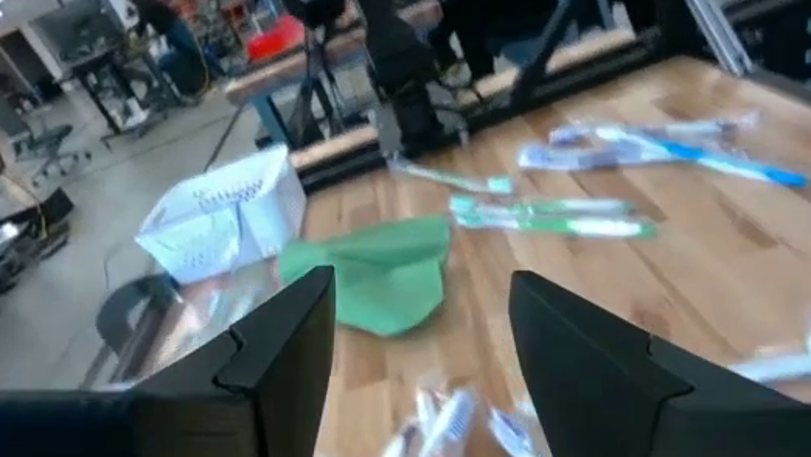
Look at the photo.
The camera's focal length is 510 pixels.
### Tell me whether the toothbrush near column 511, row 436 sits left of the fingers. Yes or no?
no

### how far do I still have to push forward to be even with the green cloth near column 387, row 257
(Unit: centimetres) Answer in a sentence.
The forward offset of the green cloth near column 387, row 257 from the gripper's fingertips along the approach axis is 36.9 cm.

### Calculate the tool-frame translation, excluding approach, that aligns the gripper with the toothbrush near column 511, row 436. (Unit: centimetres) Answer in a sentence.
The sideways and vertical offset from the gripper's axis to the toothbrush near column 511, row 436 is 6.8 cm right and 17.6 cm down.

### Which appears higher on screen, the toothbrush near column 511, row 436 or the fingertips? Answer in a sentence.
The fingertips are higher in the shot.

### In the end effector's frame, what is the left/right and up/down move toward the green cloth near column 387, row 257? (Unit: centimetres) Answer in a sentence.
To line the gripper up with the green cloth near column 387, row 257 in its own frame, it should move 0.6 cm left and 16.2 cm down.

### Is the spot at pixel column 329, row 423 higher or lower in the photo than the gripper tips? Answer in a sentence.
The spot at pixel column 329, row 423 is lower in the photo.

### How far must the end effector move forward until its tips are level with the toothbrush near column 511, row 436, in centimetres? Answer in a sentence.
Along where the gripper points, the separation between its tips and the toothbrush near column 511, row 436 is 14.3 cm.

